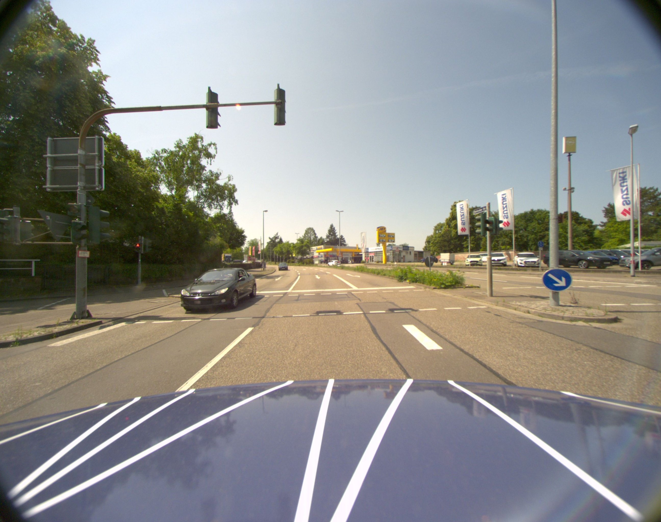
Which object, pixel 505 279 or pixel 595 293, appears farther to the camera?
pixel 505 279

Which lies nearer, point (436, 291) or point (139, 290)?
point (436, 291)

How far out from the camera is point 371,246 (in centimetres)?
6919

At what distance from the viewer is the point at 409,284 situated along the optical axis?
13.8 meters

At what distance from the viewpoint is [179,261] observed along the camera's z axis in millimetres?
20425

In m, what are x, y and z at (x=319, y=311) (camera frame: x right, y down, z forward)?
(-0.42, 1.57, 7.69)

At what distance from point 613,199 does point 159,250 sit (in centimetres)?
3637

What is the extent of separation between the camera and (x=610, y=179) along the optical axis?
1786 cm

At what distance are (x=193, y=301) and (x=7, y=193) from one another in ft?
47.8

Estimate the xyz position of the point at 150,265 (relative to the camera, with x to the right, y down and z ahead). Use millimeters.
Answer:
(-14090, 160, 18039)

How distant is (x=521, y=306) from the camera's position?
7.22 meters

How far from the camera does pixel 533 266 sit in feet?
72.8

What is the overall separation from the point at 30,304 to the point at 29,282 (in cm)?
278

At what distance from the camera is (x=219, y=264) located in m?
28.2

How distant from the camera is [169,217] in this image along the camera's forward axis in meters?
19.7

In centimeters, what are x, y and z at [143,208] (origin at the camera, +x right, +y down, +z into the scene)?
(-2060, -598, 2536)

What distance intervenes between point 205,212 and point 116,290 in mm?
13836

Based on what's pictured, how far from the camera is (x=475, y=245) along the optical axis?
6600 centimetres

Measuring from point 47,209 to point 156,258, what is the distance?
236 inches

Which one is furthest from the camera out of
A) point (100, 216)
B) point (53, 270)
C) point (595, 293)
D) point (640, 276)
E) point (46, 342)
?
point (640, 276)

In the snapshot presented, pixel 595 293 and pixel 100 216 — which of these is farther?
pixel 595 293

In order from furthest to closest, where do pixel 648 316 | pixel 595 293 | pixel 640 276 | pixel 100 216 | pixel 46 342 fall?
pixel 640 276, pixel 595 293, pixel 100 216, pixel 648 316, pixel 46 342

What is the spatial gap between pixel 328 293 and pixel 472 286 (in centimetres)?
814
